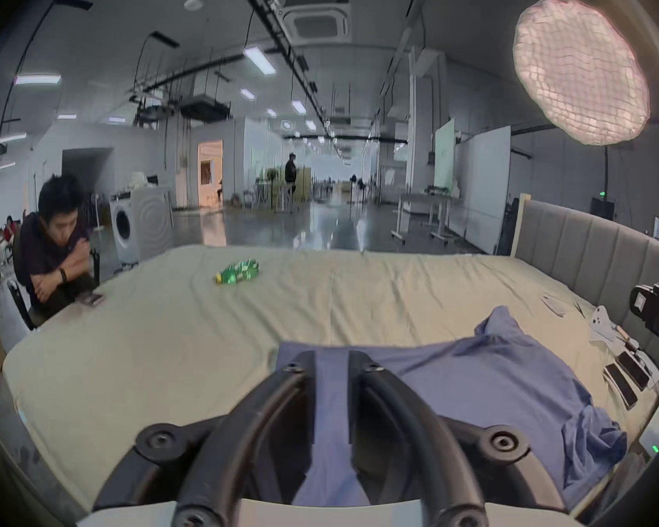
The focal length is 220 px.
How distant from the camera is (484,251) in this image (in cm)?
265.1

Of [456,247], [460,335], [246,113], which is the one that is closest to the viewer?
[460,335]

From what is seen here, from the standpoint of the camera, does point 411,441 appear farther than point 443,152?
No

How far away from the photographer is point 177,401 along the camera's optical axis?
0.270 meters

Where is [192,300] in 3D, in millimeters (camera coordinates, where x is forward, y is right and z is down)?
(577, -405, 111)

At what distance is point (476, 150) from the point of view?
2.729 metres

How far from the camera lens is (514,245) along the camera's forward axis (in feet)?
3.365

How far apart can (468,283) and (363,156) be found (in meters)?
6.865

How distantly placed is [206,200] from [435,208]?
22.458ft

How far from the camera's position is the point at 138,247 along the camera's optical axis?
1.791m

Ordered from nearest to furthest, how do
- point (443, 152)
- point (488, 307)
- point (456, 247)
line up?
point (488, 307)
point (456, 247)
point (443, 152)

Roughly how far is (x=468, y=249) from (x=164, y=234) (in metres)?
4.163

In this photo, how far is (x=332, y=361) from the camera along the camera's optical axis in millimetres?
398

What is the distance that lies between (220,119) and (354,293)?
25.502ft

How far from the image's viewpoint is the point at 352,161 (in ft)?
21.985

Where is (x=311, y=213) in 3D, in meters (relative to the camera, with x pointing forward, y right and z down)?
(5.331, -0.449, -1.219)

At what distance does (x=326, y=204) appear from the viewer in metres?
6.452

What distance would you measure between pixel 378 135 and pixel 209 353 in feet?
25.416

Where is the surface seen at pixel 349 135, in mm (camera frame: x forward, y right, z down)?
(6628, 676, -4278)

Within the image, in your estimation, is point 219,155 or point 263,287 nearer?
point 263,287

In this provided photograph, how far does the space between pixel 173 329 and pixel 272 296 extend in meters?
0.293

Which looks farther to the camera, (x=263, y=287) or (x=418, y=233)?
(x=418, y=233)

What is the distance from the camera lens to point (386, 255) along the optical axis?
1.027 metres
